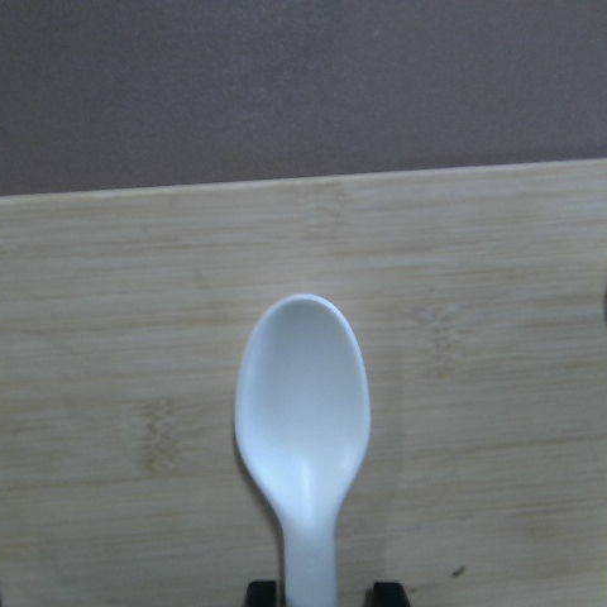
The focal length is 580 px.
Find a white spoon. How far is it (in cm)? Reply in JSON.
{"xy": [302, 417], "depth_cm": 14.4}
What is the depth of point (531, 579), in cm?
15.7
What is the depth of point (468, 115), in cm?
16.3
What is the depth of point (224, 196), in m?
0.148
